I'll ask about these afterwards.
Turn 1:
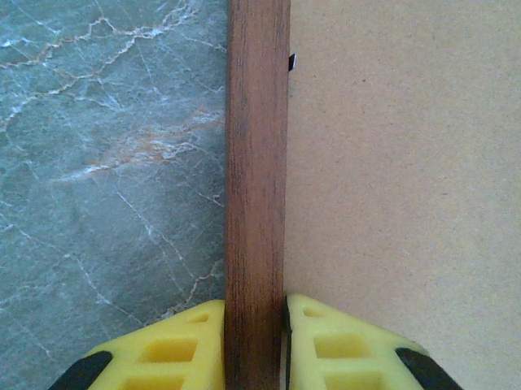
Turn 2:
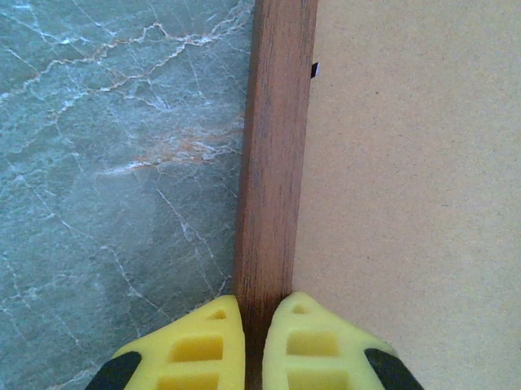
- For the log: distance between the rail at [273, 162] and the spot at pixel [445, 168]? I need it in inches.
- 2.7 inches
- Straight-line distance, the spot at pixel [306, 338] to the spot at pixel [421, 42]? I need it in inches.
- 4.1 inches
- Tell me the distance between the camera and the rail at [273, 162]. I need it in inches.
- 3.5 inches
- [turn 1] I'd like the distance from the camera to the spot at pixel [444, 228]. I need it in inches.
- 4.3 inches
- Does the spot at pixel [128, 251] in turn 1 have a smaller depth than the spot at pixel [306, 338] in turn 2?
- No
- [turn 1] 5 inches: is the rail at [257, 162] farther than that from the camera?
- No
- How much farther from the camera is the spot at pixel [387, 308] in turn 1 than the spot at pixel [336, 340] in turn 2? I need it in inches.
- 1.5 inches
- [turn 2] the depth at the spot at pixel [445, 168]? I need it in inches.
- 4.5 inches
